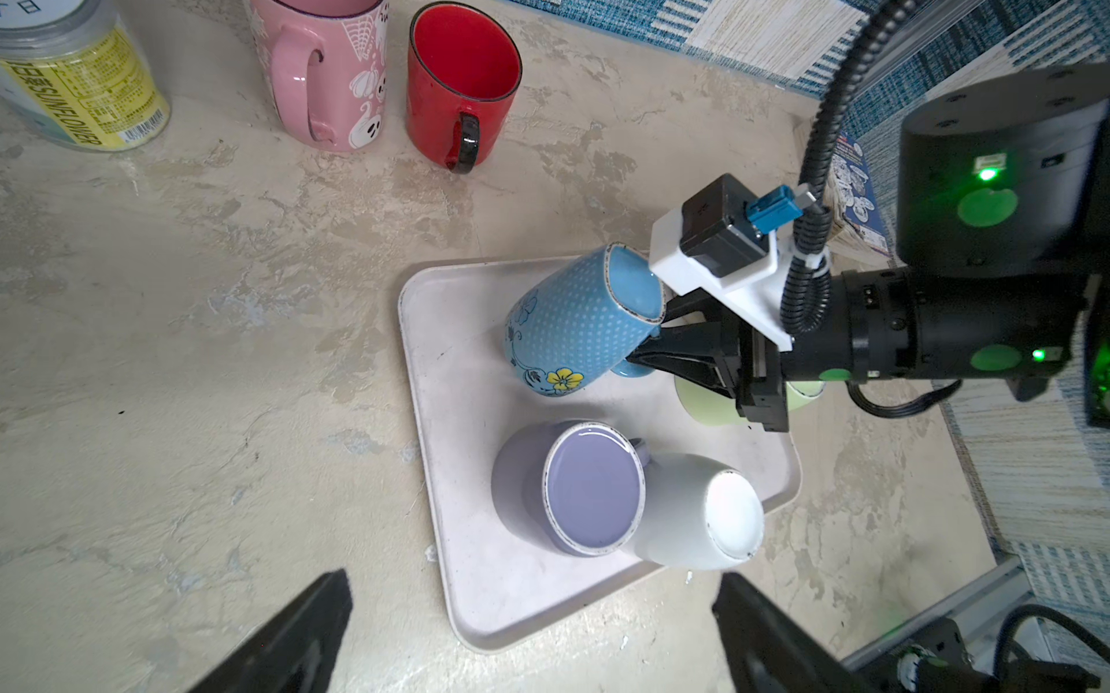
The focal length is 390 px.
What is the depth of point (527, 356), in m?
0.263
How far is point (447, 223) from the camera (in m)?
0.351
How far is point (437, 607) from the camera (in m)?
0.270
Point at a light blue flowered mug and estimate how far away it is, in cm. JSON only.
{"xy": [591, 311], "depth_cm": 22.7}
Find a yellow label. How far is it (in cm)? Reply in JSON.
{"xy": [94, 90], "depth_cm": 23.4}
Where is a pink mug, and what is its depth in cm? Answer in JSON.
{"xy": [318, 39], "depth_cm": 23.3}
